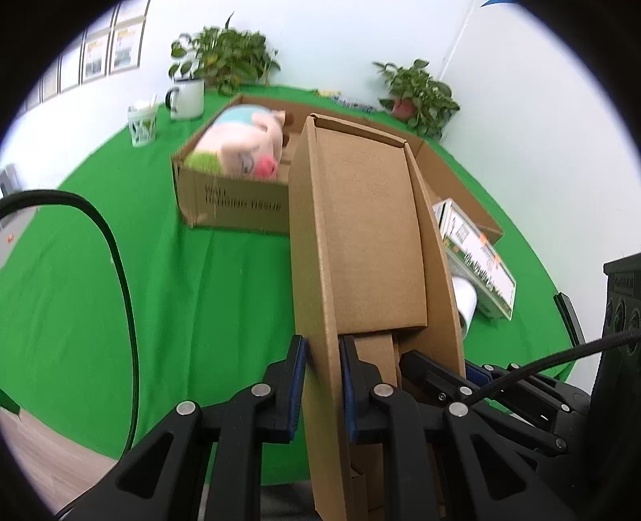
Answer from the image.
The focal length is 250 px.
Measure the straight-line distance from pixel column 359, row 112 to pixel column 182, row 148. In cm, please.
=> approximately 93.0 cm
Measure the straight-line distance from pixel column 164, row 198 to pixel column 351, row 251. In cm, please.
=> approximately 26.7 cm
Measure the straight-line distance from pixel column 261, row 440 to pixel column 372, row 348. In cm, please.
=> approximately 8.5 cm
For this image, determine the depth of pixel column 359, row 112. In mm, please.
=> approximately 869 mm
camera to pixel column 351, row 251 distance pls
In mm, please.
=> approximately 127 mm
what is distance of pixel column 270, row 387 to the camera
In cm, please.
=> approximately 7.7 cm
